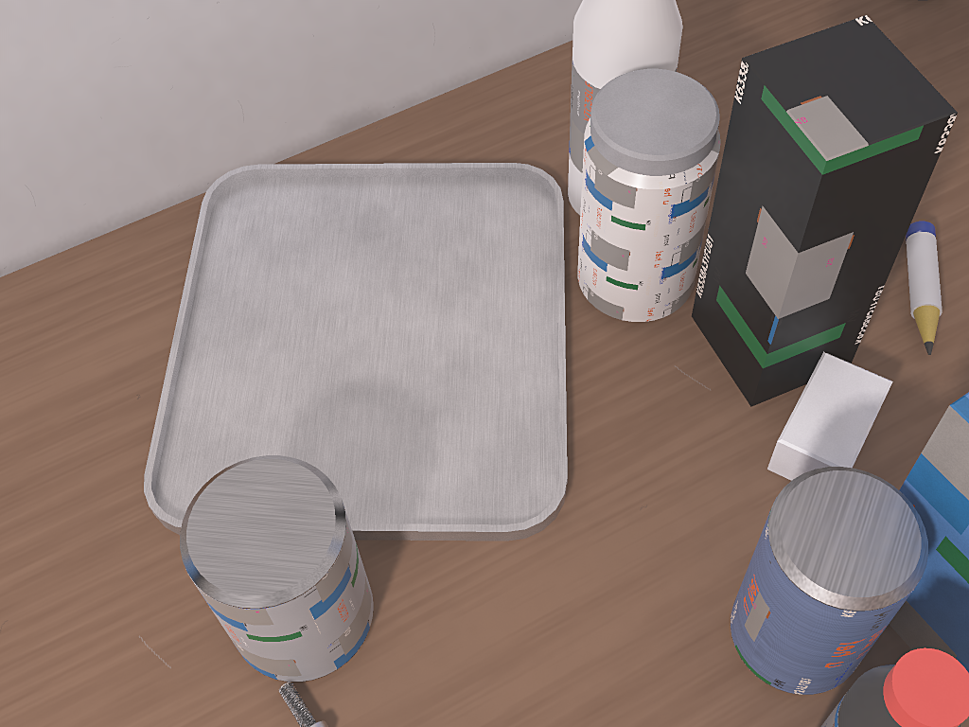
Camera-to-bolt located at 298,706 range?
Estimated at 558 millimetres.
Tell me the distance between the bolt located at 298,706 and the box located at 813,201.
Estimated: 341 millimetres.
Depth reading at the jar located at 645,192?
Maybe 585 millimetres.
